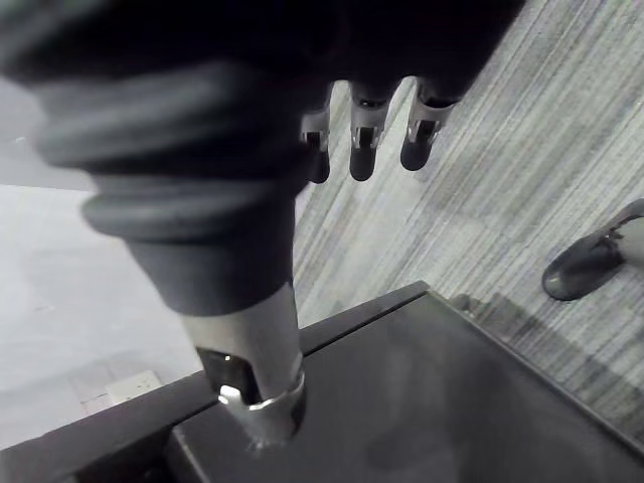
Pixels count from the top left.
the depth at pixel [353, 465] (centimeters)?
around 12.5 centimeters
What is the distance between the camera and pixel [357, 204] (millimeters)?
around 737 millimeters
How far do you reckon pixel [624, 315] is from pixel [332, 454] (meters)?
around 0.584 meters
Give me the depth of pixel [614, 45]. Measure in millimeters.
around 453 millimeters
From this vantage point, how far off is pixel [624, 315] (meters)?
around 0.463 meters
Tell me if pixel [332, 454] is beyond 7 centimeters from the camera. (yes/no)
yes
